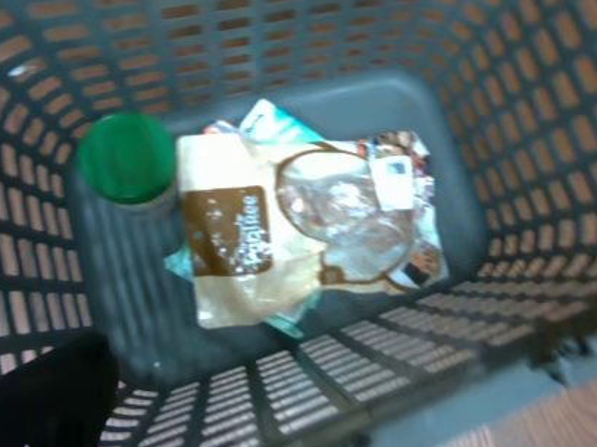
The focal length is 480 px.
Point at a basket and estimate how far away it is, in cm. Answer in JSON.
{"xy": [515, 41], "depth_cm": 37.7}
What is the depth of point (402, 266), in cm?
43.4
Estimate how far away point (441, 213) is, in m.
0.476
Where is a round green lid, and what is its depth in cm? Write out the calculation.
Position in the image: (125, 161)
Endpoints: (77, 158), (174, 158)
Span in the image = 174 - 77 = 97 px
Actual span: about 6.6 cm
Distance from the camera = focal length * actual span / span in the image = 480 * 6.6 / 97 = 32.7 cm
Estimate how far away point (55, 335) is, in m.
0.310
